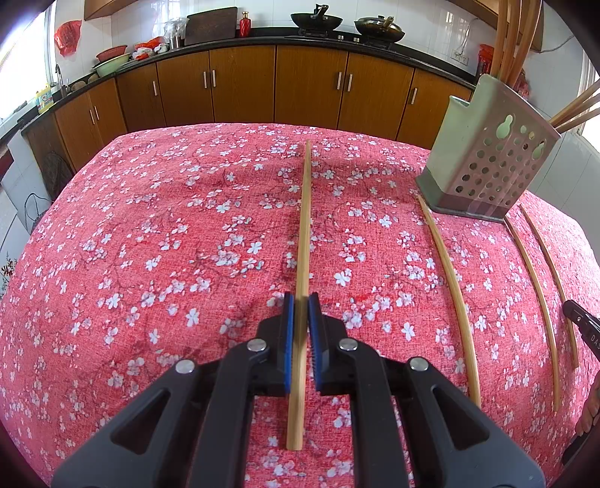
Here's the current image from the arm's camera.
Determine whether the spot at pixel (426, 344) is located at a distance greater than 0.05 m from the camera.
yes
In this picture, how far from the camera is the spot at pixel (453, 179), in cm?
16.8 cm
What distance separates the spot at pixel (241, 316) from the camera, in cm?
12.2 cm
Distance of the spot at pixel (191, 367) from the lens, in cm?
6.4 cm
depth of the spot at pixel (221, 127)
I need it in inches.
10.7 in
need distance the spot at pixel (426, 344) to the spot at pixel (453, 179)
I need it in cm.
14.5 cm
